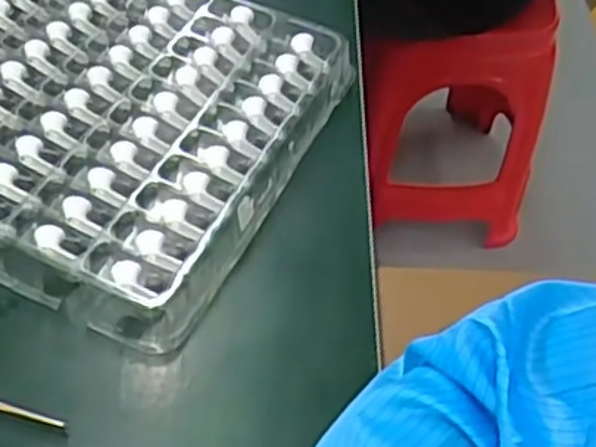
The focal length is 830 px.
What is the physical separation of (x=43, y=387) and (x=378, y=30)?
80.8 cm

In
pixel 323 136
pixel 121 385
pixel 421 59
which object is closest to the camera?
pixel 121 385

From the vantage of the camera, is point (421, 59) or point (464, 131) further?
point (464, 131)

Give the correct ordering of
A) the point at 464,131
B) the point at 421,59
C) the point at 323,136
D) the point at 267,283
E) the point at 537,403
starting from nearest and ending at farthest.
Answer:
the point at 537,403
the point at 267,283
the point at 323,136
the point at 421,59
the point at 464,131

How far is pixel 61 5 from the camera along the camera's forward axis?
0.569m

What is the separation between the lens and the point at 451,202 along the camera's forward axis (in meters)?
1.367

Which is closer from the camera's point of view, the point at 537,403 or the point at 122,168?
the point at 537,403

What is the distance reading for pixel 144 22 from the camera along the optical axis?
54.5 cm

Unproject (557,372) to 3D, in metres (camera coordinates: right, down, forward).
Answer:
(0.107, 0.062, 0.349)

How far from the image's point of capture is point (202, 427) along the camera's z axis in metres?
0.395

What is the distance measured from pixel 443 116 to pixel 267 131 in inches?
43.20

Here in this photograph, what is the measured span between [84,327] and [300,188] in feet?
0.501

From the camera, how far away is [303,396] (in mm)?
412

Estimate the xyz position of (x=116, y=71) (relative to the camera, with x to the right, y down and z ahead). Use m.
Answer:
(-0.115, -0.097, 0.521)

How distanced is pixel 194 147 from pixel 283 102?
0.068 metres

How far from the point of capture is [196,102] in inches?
20.57

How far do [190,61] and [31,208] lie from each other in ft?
0.467

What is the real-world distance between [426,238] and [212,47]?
3.063ft

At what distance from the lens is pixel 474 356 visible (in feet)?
1.155

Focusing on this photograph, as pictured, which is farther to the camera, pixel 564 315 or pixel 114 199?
pixel 114 199

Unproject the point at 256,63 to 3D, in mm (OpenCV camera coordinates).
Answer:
(-27, -103, 535)

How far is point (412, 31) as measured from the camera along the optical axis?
111.4cm

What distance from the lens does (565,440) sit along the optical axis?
33.6cm
